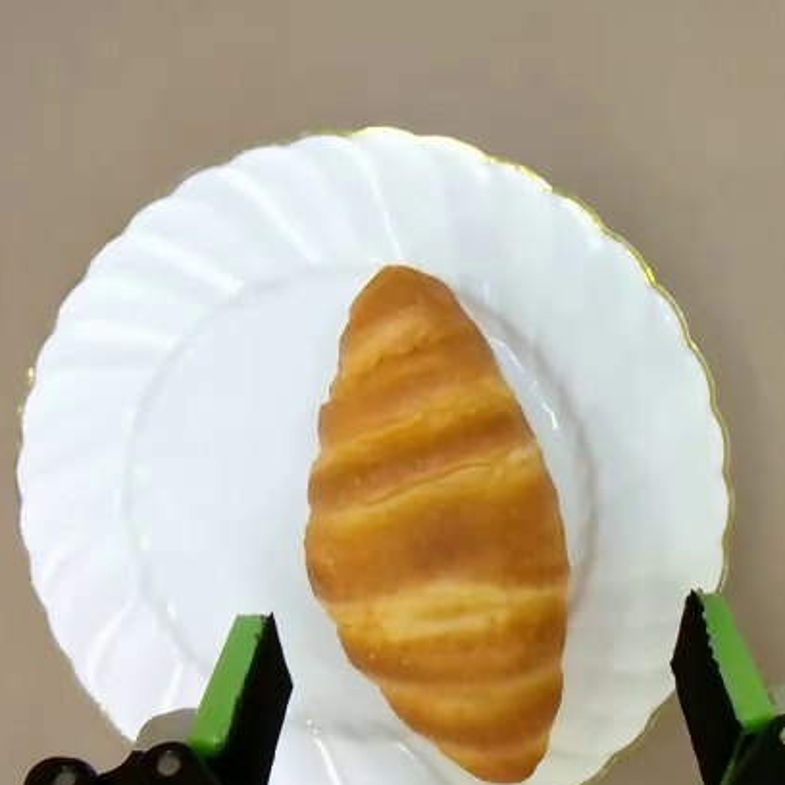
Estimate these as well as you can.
1. How long is it, the bread in m? Answer in JSON.
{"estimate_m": 0.118}
2. Say which is nearer to the lens: the bread or the round white plate. Answer in JSON.
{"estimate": "bread"}
3. Looking at the picture, what's the actual width of the bread in m? Answer in JSON.
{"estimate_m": 0.064}
